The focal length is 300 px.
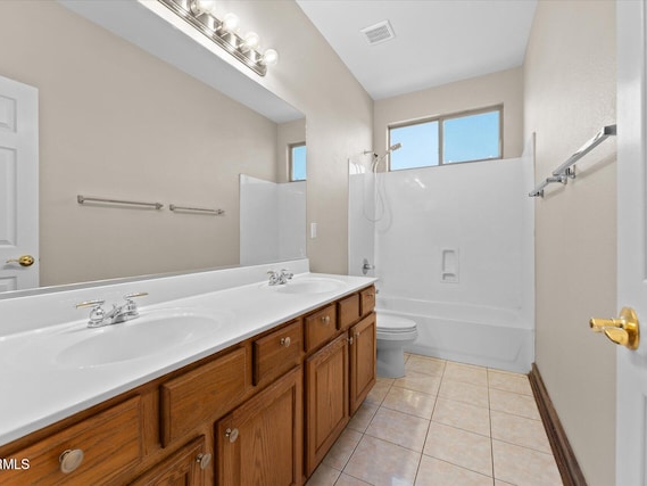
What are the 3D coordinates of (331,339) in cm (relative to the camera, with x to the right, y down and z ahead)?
(3, 45, 140)

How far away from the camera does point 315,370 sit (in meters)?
1.25

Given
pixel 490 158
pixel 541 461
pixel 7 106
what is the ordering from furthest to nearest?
pixel 490 158
pixel 541 461
pixel 7 106

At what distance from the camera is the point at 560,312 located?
5.24 feet

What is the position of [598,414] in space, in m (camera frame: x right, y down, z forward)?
(0.97, 0.61, 1.10)

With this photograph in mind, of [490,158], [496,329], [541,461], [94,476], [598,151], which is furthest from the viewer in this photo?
[490,158]

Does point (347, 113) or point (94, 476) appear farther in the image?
point (347, 113)

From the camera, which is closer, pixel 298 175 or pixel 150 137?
pixel 150 137

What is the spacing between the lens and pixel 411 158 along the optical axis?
350 cm

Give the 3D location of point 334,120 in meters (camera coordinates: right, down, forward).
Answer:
(0.09, -1.06, 2.58)

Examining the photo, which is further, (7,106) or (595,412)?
(595,412)

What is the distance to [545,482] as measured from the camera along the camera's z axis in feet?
4.49

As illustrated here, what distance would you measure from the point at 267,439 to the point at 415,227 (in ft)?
9.00

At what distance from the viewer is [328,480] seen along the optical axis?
1335mm

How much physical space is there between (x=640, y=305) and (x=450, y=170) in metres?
2.85

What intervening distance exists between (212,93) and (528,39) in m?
2.65

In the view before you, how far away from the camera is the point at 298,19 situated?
213cm

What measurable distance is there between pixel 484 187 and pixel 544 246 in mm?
1181

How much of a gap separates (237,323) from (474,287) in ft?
9.11

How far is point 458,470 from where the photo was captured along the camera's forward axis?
55.9 inches

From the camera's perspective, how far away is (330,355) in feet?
4.48

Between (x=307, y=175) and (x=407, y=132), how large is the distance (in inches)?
75.4

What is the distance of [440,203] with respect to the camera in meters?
3.19
